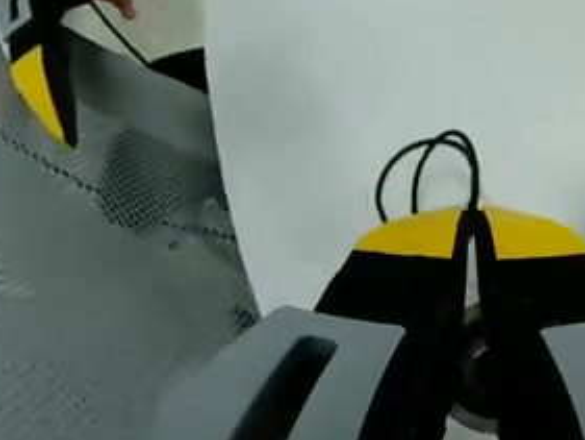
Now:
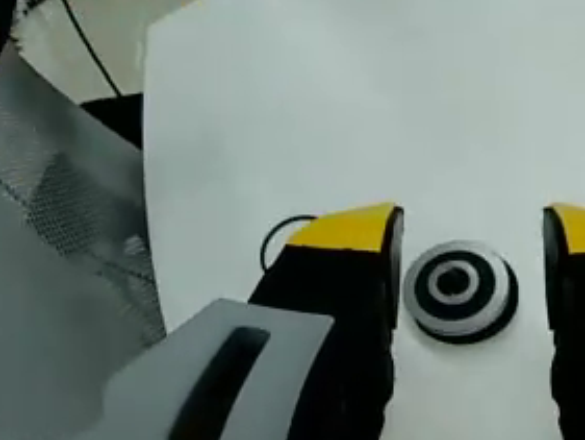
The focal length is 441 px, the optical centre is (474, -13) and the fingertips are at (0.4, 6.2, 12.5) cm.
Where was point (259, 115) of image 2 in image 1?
[336, 33]
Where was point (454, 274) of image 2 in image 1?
out of view
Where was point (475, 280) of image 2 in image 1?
out of view
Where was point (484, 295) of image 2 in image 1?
out of view
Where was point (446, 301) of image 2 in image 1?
out of view
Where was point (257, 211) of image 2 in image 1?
[353, 148]
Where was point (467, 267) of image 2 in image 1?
out of view
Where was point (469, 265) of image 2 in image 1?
out of view
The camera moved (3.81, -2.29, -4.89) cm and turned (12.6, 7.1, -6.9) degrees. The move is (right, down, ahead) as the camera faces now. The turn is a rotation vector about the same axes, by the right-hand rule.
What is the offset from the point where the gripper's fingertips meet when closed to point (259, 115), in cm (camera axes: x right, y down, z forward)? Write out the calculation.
In image 1: (336, 33)
Lens distortion: too large to triangulate
Depth: about 27.8 cm
Right of the camera: about -15.3 cm
Down from the camera: about 9.1 cm
Offset = (right, down, depth) - fingertips = (-15.3, 9.1, 27.8) - (0.4, 6.2, 12.5) = (-15.7, 2.9, 15.3) cm
Between the fingers? no
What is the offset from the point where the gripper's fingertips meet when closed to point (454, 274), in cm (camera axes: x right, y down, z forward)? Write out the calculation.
In image 1: out of view, so can't triangulate
Depth: about 14.3 cm
Right of the camera: about -0.7 cm
Down from the camera: about 10.9 cm
Offset = (right, down, depth) - fingertips = (-0.7, 10.9, 14.3) - (0.4, 6.2, 12.5) = (-1.1, 4.7, 1.8) cm
Between the fingers? no
